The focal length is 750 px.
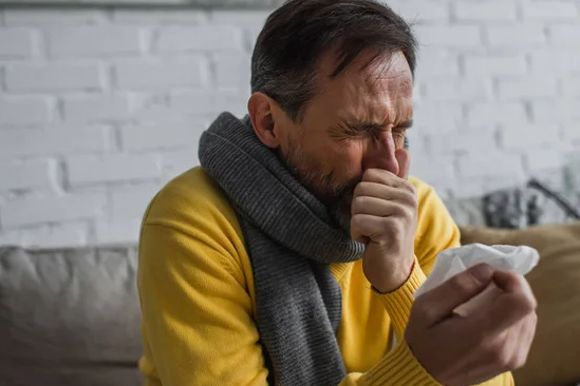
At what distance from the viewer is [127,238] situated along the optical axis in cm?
184

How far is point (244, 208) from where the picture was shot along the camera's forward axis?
3.67 feet

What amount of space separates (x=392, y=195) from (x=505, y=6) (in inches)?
57.1

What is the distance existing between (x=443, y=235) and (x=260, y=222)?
39 centimetres

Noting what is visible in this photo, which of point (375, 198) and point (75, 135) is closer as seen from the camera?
point (375, 198)

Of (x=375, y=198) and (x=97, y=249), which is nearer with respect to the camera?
(x=375, y=198)

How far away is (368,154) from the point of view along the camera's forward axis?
3.58 feet

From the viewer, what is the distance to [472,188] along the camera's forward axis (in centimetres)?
225

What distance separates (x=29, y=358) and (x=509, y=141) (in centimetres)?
152

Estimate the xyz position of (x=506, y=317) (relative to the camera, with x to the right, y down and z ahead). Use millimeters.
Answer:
(223, 129, 772)

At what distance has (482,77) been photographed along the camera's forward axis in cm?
223

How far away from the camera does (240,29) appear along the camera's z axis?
6.28ft

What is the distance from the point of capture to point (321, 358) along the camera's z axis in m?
1.15

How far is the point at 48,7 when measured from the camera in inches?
67.6

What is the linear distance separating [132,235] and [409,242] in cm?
97

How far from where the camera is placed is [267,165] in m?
1.14

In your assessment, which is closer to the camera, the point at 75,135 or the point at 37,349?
the point at 37,349

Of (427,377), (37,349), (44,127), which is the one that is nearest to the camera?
(427,377)

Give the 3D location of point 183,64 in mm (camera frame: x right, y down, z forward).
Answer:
(-263, -317, 1859)

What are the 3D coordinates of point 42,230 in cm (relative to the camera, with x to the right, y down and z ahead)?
(-57, 9, 175)

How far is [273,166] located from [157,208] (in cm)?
18

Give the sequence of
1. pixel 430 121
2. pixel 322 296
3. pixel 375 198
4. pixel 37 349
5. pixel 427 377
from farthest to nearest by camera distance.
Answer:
pixel 430 121, pixel 37 349, pixel 322 296, pixel 375 198, pixel 427 377

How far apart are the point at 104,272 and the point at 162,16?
2.19 ft
